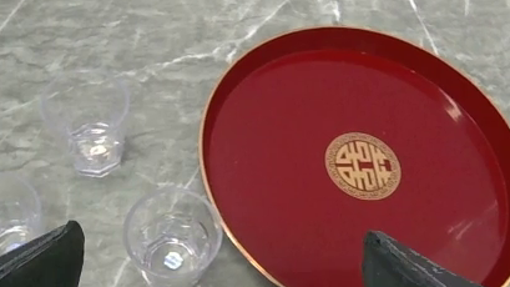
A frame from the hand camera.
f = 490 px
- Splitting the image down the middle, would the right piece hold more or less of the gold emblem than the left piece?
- More
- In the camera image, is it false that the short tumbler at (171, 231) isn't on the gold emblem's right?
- No
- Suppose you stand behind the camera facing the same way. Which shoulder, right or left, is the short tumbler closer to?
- Left
